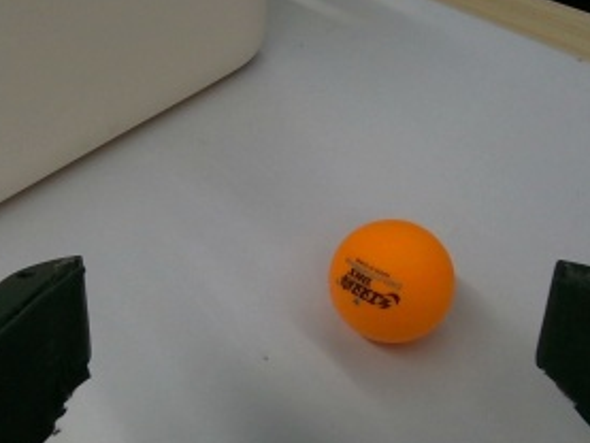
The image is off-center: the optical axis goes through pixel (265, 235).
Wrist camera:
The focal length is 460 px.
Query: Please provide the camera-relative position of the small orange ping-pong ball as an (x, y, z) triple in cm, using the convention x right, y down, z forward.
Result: [3.7, 0.9, 13.6]
